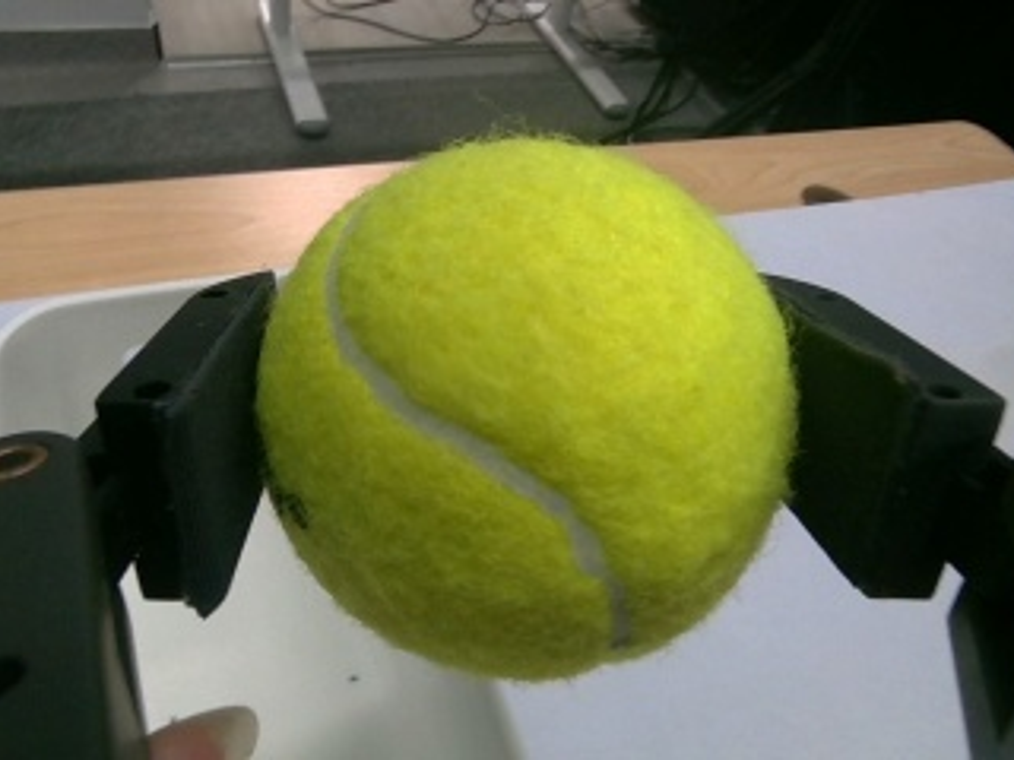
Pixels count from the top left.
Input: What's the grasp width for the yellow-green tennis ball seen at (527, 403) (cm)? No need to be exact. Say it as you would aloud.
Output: five centimetres
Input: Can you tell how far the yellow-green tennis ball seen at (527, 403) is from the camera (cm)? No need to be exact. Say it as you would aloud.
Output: five centimetres
